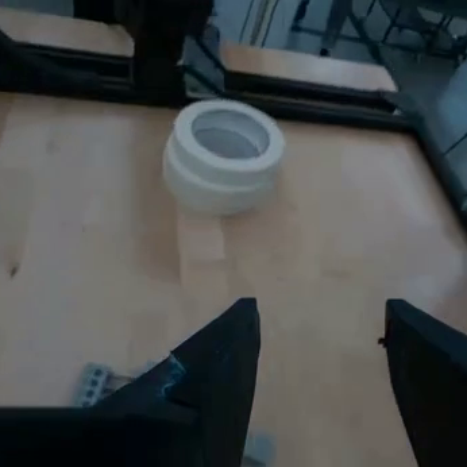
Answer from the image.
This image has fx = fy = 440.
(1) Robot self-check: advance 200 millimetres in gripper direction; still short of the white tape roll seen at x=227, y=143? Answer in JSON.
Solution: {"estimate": true}
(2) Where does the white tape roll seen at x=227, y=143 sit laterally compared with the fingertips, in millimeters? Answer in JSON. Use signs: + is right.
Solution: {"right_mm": -69}
